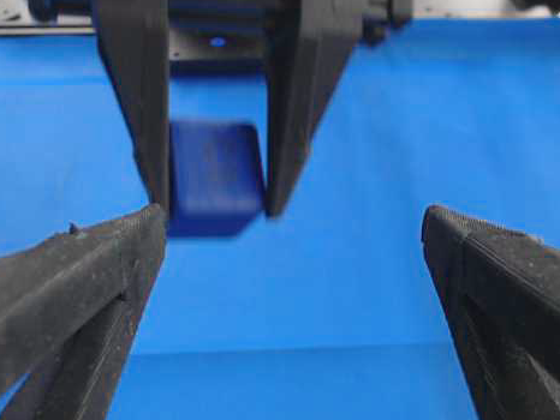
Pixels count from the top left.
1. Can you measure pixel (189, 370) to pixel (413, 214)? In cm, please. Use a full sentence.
The 3D distance between pixel (189, 370) and pixel (413, 214) comes to 19.5 cm.
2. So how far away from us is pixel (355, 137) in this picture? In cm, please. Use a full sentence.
Seen from the camera, pixel (355, 137) lies at a depth of 59.5 cm.
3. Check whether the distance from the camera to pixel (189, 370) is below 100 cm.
yes
